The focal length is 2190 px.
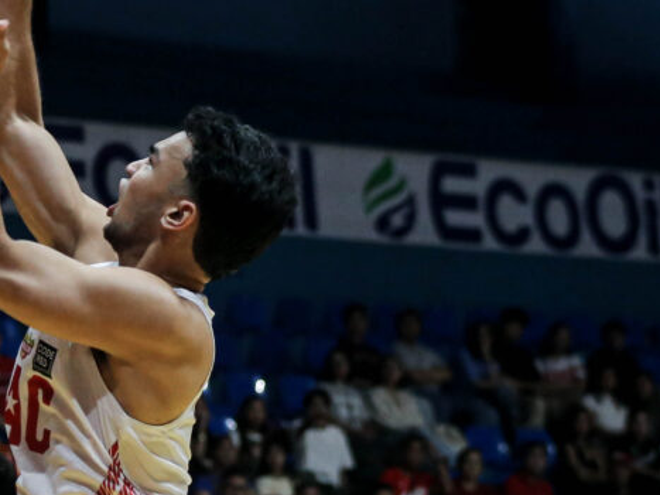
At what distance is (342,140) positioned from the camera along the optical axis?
57.8 ft

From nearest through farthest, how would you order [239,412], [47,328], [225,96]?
[47,328] → [239,412] → [225,96]

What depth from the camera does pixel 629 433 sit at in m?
15.8

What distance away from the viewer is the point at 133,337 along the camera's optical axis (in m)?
4.10

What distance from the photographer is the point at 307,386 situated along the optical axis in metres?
15.4

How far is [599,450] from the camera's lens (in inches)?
601

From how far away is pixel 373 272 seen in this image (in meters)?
17.8

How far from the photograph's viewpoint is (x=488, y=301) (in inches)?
722

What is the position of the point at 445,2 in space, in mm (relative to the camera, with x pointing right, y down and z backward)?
(988, -2104, -19011)

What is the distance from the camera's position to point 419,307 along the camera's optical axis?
58.7 ft

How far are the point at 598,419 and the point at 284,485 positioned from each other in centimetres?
344

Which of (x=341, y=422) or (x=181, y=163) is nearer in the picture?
(x=181, y=163)

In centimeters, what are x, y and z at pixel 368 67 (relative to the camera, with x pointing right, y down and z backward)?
(31, -149, -1828)

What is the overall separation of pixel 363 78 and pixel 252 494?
6.12 meters

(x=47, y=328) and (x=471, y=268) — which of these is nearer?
(x=47, y=328)

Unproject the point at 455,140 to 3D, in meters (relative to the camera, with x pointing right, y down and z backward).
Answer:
(1.03, -0.88, -18.26)

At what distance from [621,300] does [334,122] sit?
313 cm

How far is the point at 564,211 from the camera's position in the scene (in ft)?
61.0

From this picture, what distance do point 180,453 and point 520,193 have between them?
14130mm

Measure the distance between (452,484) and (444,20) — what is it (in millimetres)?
5956

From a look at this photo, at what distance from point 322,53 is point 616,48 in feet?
9.47

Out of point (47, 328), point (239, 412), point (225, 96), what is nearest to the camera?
point (47, 328)

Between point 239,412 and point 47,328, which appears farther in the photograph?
point 239,412
